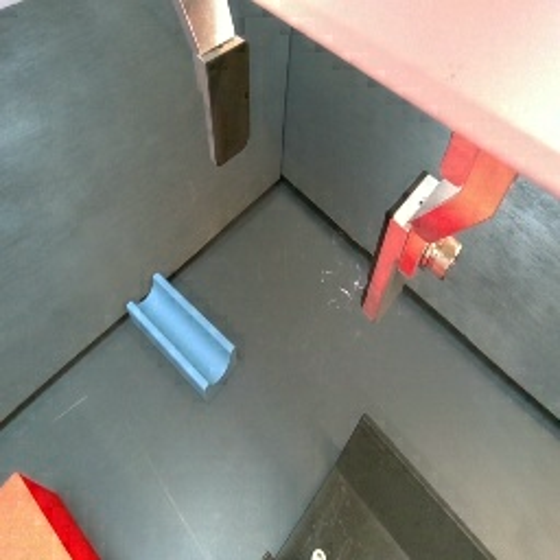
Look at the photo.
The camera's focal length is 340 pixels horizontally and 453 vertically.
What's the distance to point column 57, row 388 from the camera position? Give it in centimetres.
Approximately 29.8 centimetres.
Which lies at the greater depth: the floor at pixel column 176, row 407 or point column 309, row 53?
Point column 309, row 53 is deeper.
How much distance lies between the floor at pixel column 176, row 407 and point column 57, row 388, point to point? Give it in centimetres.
Just about 10.7 centimetres.
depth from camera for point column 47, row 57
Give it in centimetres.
28.3 centimetres, roughly.
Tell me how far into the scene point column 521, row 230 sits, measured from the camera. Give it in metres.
Point column 521, row 230 sits about 0.286 metres away.
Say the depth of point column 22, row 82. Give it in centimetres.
Somewhere near 27.5 centimetres.
